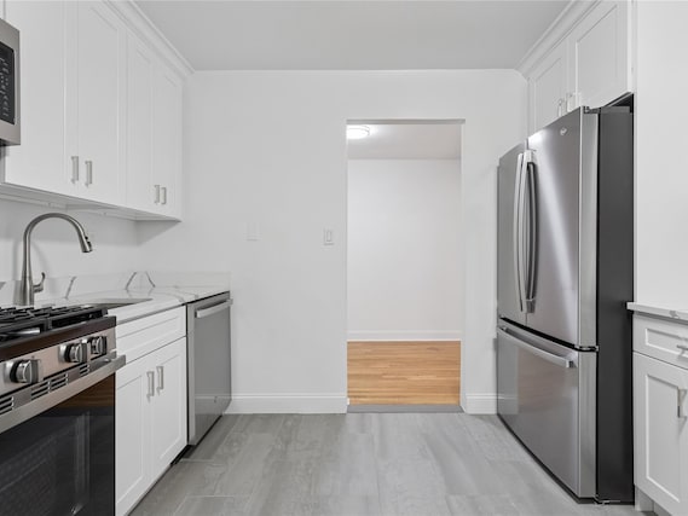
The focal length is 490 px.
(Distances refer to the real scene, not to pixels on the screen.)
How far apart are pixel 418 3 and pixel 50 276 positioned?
89.9 inches

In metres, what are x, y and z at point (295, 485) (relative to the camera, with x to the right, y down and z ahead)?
(-0.23, 1.07, 2.29)

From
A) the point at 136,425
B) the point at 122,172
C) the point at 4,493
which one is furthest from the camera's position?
the point at 122,172

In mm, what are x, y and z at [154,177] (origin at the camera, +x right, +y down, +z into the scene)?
(-1110, -475, 2882)

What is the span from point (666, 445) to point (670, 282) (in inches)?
26.3

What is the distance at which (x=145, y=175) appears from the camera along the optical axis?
276 centimetres

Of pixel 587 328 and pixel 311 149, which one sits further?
pixel 311 149

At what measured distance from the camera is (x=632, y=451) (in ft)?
6.73

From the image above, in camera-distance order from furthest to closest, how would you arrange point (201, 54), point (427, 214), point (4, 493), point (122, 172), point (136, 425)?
point (427, 214), point (201, 54), point (122, 172), point (136, 425), point (4, 493)

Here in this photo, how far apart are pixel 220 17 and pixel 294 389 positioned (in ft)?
7.72

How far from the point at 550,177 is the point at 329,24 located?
4.75 ft

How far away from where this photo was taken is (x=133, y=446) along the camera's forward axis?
6.38ft

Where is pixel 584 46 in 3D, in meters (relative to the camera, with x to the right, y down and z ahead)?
(1.23, -1.08, 2.44)

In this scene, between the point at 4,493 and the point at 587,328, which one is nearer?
the point at 4,493

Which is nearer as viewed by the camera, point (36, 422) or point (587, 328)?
point (36, 422)

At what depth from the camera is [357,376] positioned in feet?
14.6

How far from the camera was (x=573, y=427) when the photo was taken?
212 cm

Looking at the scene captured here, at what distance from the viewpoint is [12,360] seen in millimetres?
1156

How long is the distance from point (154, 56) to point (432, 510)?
2804 mm

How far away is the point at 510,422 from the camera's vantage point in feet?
9.61

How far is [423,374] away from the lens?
451 centimetres

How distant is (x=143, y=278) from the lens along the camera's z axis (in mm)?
3363

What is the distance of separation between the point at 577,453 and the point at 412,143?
3.92 m
